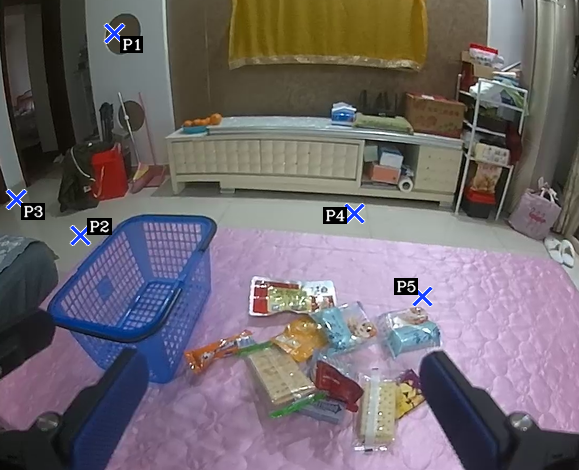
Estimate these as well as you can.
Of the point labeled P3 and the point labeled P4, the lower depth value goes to the point labeled P4.
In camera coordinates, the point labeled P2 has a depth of 1.5 metres.
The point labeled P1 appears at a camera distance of 1.6 metres.
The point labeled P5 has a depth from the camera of 0.5 metres.
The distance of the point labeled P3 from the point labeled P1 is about 1.6 metres.
